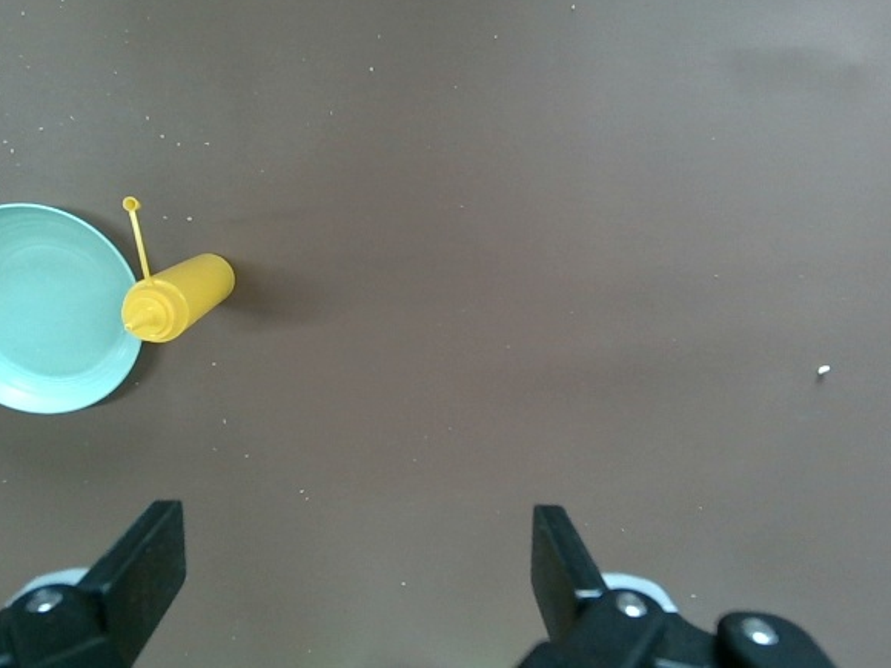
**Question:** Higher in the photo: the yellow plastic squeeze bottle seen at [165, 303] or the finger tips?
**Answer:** the yellow plastic squeeze bottle seen at [165, 303]

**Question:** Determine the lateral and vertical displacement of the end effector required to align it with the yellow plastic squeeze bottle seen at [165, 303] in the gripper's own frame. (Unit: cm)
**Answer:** 15.5 centimeters to the left, 2.9 centimeters up

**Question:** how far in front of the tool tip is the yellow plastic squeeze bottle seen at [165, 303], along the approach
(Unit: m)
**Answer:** approximately 0.261 meters

